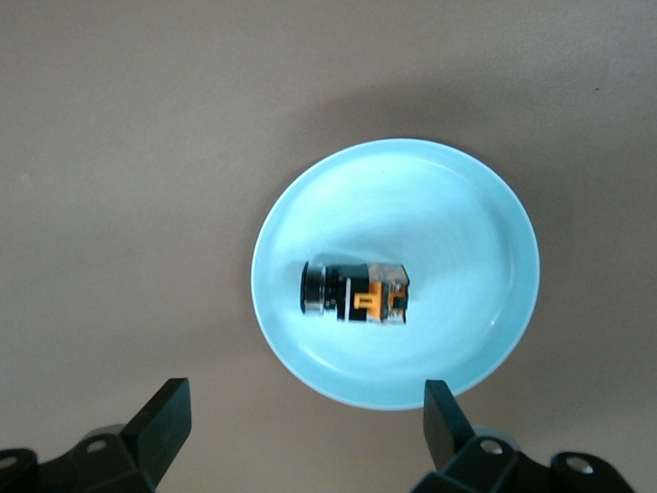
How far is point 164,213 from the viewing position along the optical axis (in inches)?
10.50

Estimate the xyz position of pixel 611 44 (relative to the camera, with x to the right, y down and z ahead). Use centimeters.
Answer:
(16.5, -12.2, 23.4)

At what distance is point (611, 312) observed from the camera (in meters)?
0.28

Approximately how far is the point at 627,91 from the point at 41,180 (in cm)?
37.7

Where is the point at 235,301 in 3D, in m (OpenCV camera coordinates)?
(-0.068, 0.036, 0.283)

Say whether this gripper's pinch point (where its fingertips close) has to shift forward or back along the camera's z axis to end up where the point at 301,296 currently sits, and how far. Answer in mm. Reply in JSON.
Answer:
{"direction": "forward", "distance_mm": 79}

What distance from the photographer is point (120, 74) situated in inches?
9.58

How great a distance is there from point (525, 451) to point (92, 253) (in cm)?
35.9

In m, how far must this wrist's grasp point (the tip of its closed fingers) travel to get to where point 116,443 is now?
0.08

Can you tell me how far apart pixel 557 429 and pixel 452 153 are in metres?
0.23

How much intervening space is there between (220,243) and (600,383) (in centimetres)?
29.7

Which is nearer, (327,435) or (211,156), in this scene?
(211,156)

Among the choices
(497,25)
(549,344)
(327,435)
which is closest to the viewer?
(497,25)

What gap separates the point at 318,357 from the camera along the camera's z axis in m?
0.29

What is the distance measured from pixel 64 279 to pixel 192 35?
189mm

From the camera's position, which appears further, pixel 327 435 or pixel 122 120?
pixel 327 435

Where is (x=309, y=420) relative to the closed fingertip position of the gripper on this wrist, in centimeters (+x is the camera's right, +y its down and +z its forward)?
(-0.7, 7.0, 14.5)

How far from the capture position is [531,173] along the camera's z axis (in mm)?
255

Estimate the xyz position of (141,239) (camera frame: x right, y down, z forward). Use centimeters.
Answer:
(-13.1, -0.8, 27.2)

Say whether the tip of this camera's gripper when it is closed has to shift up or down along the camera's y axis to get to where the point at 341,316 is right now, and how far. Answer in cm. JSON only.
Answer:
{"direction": "up", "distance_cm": 2.3}

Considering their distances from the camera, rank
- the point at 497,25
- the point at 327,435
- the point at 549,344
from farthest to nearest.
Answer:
1. the point at 327,435
2. the point at 549,344
3. the point at 497,25

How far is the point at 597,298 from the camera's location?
27.7cm

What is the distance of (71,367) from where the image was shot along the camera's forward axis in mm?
300

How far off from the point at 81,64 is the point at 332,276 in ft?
0.66

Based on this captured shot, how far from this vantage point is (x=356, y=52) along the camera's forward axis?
237mm

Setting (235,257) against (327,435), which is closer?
(235,257)

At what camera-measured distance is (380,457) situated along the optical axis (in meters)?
0.32
